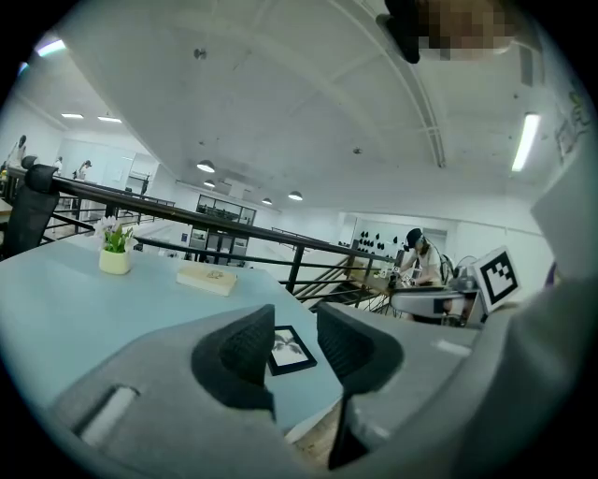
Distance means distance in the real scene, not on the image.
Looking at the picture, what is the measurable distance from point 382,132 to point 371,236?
156.68 inches

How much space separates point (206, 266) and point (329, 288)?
3.636 meters

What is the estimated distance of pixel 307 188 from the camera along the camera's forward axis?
17.882ft

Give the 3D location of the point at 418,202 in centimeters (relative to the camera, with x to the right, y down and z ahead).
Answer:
(314.0, -88.1, 298.9)

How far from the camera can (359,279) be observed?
4.730 feet

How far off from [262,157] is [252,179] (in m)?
1.758

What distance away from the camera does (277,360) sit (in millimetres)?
256

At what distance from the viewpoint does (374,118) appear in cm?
206.3

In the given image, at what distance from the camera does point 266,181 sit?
5789 mm

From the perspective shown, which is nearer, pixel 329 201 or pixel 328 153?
pixel 328 153

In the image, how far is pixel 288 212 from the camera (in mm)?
6768

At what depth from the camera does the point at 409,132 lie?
2.035 meters

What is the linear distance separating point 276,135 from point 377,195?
3273 mm

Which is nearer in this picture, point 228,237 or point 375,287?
point 375,287

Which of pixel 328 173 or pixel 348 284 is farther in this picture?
pixel 328 173

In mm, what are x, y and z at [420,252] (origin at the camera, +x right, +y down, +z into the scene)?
(1370, 179, 1278)

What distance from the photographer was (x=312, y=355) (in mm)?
291

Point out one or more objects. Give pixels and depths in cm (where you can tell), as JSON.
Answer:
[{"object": "small potted plant", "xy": [114, 254]}, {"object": "flat beige box", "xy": [206, 280], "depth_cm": 45.7}]
